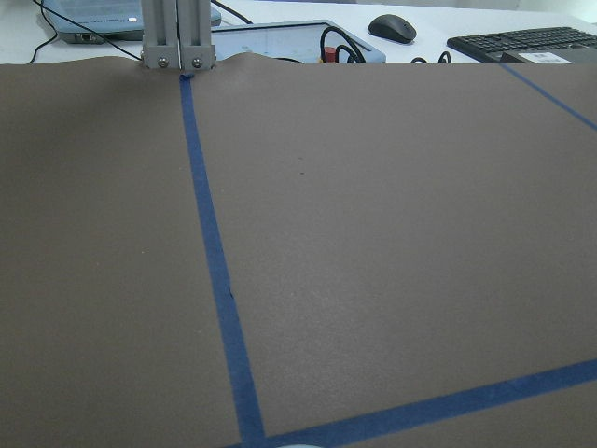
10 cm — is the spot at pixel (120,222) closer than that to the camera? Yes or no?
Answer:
no
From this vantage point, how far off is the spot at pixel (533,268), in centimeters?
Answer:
The depth is 26.3 cm.
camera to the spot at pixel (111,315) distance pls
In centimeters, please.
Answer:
Approximately 20.6 cm.
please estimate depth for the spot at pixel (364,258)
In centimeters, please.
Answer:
Maybe 25.5 cm.
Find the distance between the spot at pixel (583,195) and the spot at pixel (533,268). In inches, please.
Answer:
Roughly 4.5 in in a straight line.
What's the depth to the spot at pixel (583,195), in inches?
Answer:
Depth: 13.1 in.
